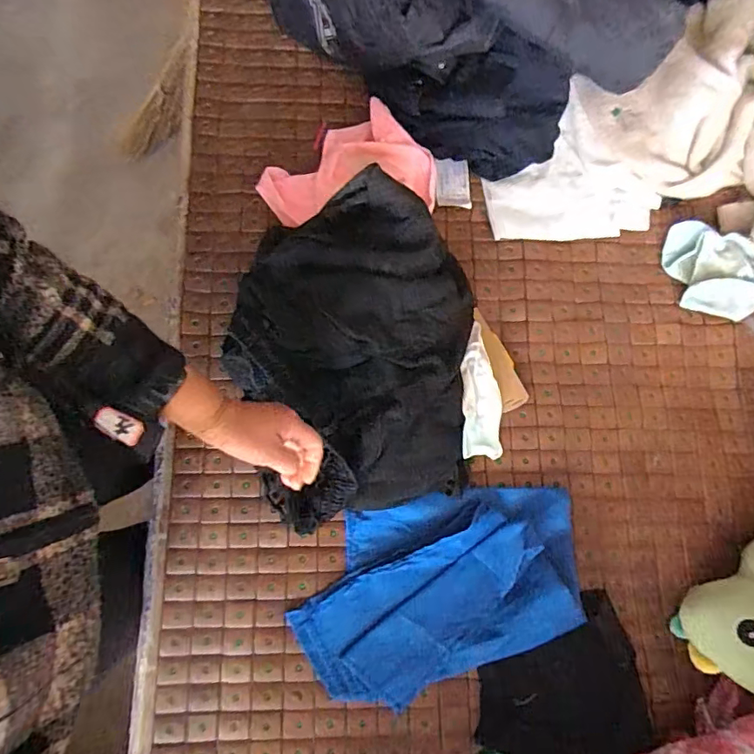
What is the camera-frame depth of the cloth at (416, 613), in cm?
65.3
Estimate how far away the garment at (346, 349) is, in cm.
64.4
